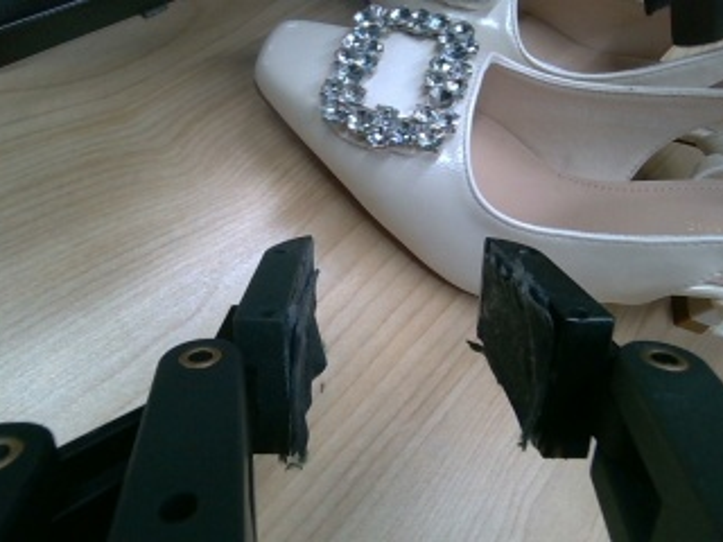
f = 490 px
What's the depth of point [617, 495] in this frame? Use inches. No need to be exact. 3in
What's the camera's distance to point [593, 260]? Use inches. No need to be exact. 6in
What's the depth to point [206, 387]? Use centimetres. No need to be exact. 7cm
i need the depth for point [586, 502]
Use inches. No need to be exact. 7in
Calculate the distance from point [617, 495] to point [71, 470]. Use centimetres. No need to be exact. 8cm
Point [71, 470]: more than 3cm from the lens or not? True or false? true
